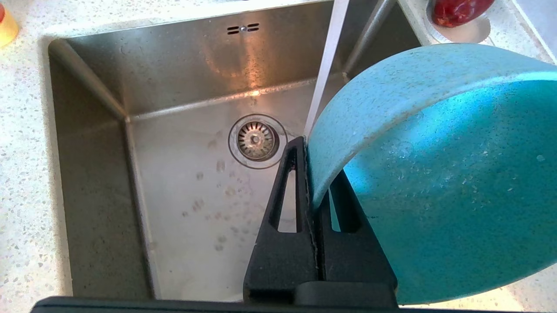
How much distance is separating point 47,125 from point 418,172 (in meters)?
0.369

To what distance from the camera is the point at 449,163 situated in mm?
166

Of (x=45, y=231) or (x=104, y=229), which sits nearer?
(x=45, y=231)

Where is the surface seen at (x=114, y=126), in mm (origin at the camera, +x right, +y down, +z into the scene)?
(-288, -57, 487)

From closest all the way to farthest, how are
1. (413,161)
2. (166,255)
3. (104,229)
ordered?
(413,161) < (104,229) < (166,255)

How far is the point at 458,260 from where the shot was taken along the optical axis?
0.159 meters

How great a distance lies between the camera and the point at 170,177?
516mm

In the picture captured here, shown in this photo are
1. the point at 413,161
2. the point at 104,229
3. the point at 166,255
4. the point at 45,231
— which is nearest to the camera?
the point at 413,161

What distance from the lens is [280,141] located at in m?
0.563

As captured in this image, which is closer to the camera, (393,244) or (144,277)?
(393,244)

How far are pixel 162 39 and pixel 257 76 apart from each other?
191mm

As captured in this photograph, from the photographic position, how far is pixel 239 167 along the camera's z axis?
0.539 m

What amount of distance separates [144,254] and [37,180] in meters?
0.224

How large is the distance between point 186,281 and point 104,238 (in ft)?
0.551

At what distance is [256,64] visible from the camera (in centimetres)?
51.4

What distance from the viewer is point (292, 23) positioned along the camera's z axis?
448mm

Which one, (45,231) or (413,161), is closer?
(413,161)

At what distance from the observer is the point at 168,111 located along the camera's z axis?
21.80 inches

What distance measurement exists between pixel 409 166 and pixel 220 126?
0.437 m

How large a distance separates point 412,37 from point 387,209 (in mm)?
361

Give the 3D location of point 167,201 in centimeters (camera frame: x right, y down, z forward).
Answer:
(-20.0, 7.6, 50.1)

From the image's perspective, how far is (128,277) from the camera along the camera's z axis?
1.267 ft

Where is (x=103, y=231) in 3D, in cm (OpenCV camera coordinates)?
(-22.3, 9.1, 35.4)
